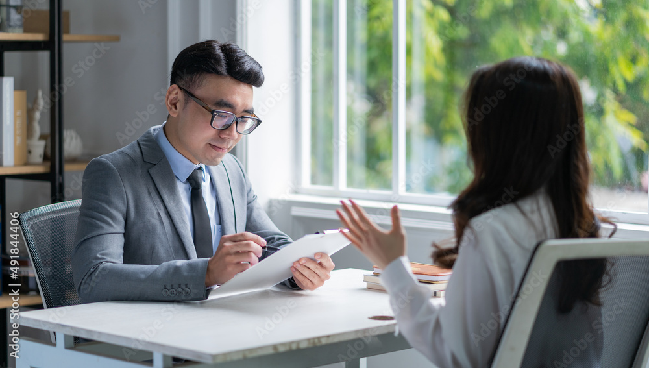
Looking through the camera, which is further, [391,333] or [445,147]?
[445,147]

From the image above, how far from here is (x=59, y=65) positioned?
8.96 ft

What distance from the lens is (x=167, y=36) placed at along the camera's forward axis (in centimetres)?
312

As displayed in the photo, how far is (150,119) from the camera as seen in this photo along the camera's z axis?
10.5 ft

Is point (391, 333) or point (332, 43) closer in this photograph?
point (391, 333)

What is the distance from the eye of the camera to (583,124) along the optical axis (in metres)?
1.20

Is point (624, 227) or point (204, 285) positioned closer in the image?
point (204, 285)

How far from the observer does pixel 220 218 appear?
205cm

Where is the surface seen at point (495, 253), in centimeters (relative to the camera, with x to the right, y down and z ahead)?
(28, 11, 114)

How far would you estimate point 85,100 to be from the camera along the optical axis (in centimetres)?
346

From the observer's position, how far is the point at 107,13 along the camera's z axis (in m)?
3.33

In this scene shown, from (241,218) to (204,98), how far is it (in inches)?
16.3

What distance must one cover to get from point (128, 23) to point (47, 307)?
1779mm

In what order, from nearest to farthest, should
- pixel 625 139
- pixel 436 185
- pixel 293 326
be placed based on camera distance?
pixel 293 326 → pixel 625 139 → pixel 436 185

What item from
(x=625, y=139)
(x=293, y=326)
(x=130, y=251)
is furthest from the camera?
(x=625, y=139)

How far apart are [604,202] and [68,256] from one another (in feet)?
5.64

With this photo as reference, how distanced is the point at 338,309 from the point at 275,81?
1.73 meters

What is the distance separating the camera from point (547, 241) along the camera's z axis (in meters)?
0.98

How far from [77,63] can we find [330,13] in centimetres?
131

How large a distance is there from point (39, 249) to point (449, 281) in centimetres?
121

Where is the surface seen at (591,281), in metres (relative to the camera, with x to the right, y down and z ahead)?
(0.40, 0.15, 1.04)

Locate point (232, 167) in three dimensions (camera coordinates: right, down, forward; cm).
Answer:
(-30, -5, 222)

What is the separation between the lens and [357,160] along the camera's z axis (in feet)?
10.2
